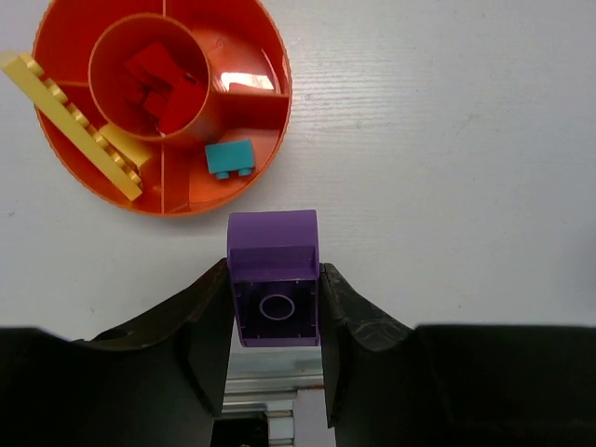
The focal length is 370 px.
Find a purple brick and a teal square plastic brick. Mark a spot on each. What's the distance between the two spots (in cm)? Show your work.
Purple brick: pixel (272, 246), depth ≈ 12.7 cm
Teal square plastic brick: pixel (235, 155), depth ≈ 25.1 cm
Offset in the image plane ≈ 6.4 cm
Depth offset = 25.1 - 12.7 = 12.4 cm
Straight-line distance = √(offset in the image plane² + depth offset²) = √(6.4² + 12.4²) = 14.0 cm
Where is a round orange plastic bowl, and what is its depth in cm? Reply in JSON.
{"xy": [226, 44], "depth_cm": 27.5}
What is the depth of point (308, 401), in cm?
34.5
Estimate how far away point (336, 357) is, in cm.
8.5
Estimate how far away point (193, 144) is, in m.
0.238
